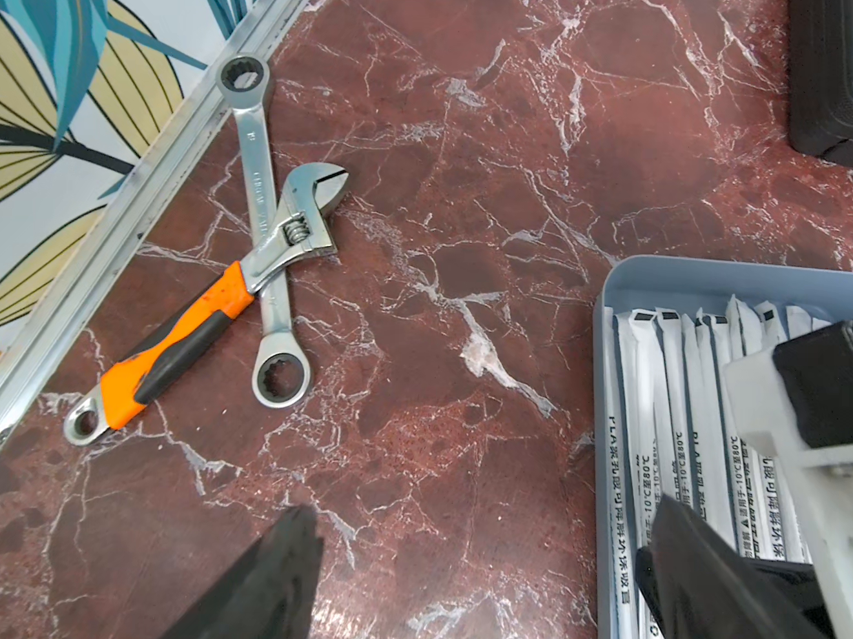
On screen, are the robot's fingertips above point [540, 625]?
Yes.
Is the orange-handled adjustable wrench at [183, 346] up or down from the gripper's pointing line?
Shift down.
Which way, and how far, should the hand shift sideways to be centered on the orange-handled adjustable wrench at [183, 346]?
Just about 17.1cm left.
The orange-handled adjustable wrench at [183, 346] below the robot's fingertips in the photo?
No.
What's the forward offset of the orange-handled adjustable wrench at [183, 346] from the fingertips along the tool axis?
That'd be 14.0cm.
